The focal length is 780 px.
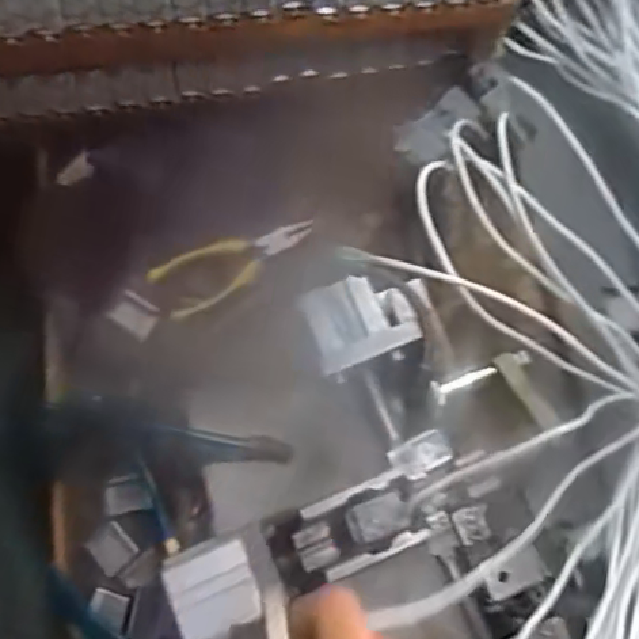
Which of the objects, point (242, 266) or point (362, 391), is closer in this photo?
point (362, 391)

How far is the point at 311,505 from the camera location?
0.488 m

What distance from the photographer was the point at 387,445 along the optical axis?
0.501 metres

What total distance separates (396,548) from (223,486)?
0.116 metres

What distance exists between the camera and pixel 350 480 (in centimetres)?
49.2

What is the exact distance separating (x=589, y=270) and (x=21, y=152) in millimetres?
462

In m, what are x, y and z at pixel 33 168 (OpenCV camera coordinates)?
(-0.220, -0.116, 0.616)

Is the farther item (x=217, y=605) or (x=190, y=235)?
(x=190, y=235)

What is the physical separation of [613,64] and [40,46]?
44.5cm

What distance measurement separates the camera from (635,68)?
24.98 inches

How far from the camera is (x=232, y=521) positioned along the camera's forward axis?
494 millimetres

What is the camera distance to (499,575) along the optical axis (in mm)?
453

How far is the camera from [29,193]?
611 millimetres

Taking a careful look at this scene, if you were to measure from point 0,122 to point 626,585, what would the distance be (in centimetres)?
55.5

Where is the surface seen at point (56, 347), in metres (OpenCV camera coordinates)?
(-0.188, 0.020, 0.573)

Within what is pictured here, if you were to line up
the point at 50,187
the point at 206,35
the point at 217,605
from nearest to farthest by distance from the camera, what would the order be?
the point at 217,605 → the point at 206,35 → the point at 50,187

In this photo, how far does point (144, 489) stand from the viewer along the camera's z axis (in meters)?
0.544

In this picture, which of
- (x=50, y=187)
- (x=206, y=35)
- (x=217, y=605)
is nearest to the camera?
(x=217, y=605)

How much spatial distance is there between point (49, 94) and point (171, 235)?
0.135 metres

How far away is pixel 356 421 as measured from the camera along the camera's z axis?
1.679ft

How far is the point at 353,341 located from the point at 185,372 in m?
0.131

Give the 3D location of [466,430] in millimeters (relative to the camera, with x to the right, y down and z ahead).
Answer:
(106, 80, 558)

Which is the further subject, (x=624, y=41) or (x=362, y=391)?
(x=624, y=41)
